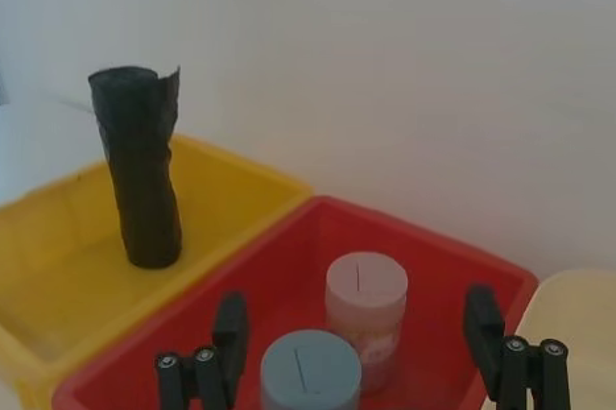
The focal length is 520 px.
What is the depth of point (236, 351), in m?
0.15
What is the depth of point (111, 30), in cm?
61.0
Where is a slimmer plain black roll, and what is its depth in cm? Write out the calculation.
Location: (143, 169)
Edge pixels: (133, 66), (137, 265)
Span in pixels = sqrt((137 - 133)^2 + (265 - 66)^2) = 199 px
Real span ≈ 16.2 cm
Depth = focal length * real span / span in pixels = 520 * 16.2 / 199 = 42.3 cm
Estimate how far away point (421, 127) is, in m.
0.44
